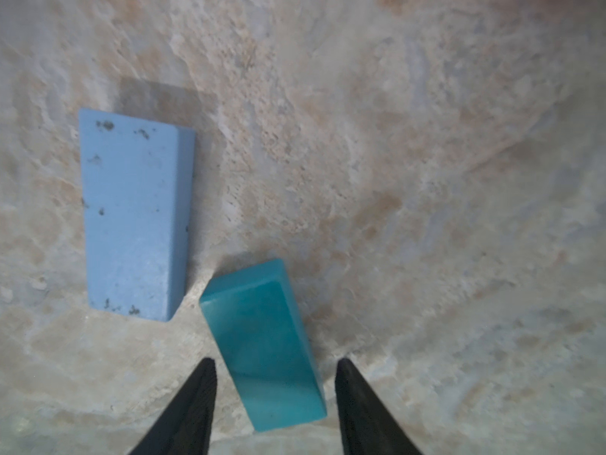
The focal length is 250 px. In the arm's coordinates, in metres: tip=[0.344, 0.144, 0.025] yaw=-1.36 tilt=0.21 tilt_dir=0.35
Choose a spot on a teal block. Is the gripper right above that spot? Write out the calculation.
Teal block: pixel (257, 314)
Going straight down, the gripper lands at: (280, 373)
Error right in the image ≈ -0.007 m
Error up in the image ≈ 0.027 m
Image right, in the arm's axes = (cos(yaw), sin(yaw)) = (cos(-1.36), sin(-1.36)) = (0.209, -0.978)
Image up, in the arm's axes = (-sin(yaw), cos(yaw)) = (0.978, 0.209)
Move = error right · image right + error up · image up = -0.007 · (0.209, -0.978) + 0.027 · (0.978, 0.209) = (0.025, 0.012) m
Goal = tip + move = (0.344, 0.144) + (0.025, 0.012) = (0.369, 0.156) m
Length of the move = √(0.025² + 0.012²) = 0.028 m
Lined up (within 0.02 m)? 0.028 ≥ 0.02, so no
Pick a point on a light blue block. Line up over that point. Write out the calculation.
Light blue block: pixel (131, 213)
Going straight down, the gripper lands at: (280, 373)
Error right in the image ≈ -0.046 m
Error up in the image ≈ 0.057 m
Image right, in the arm's axes = (cos(yaw), sin(yaw)) = (cos(-1.36), sin(-1.36)) = (0.209, -0.978)
Image up, in the arm's axes = (-sin(yaw), cos(yaw)) = (0.978, 0.209)
Move = error right · image right + error up · image up = -0.046 · (0.209, -0.978) + 0.057 · (0.978, 0.209) = (0.046, 0.057) m
Goal = tip + move = (0.344, 0.144) + (0.046, 0.057) = (0.390, 0.201) m
Length of the move = √(0.046² + 0.057²) = 0.073 m
Lined up before moving (within 0.02 m)? 0.073 ≥ 0.02, so no
